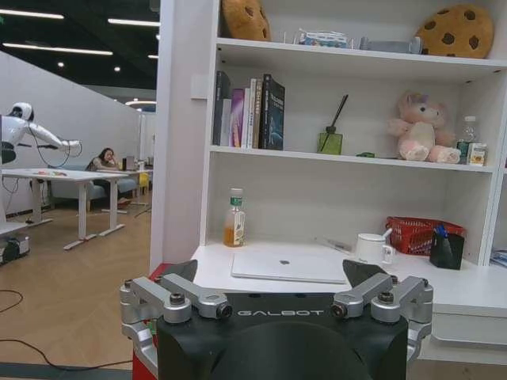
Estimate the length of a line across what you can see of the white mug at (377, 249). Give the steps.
Real span ≈ 11.3 cm
Endpoints: (356, 246), (395, 252)
Apparent span = √((395 - 356)² + (252 - 246)²) = 39 px
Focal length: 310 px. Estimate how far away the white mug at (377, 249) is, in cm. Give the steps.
Depth = focal length × real span / apparent span = 310 × 11.3 / 39 = 89.8 cm
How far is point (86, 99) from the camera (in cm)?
518.1
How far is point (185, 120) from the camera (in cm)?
125.8
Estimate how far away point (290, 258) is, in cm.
95.7
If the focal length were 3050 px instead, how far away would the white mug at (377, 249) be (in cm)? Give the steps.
Depth = focal length × real span / apparent span = 3050 × 11.3 / 39 = 883.7 cm
